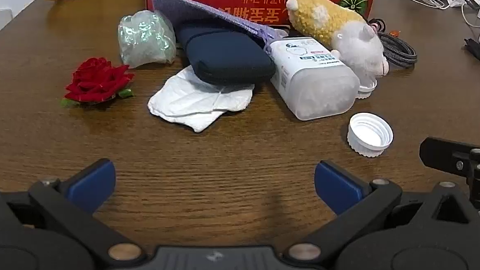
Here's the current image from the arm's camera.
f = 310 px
Prompt: If this photo were rotated 180 degrees, would the shiny plastic wad end up left of centre? Answer in JSON.
Response: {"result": "no"}

Prompt: If the navy pouch and the shiny plastic wad were packed into a tray keeping their left-to-right order from the photo, which end would the shiny plastic wad go in, right or left? Answer in JSON.
Response: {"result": "left"}

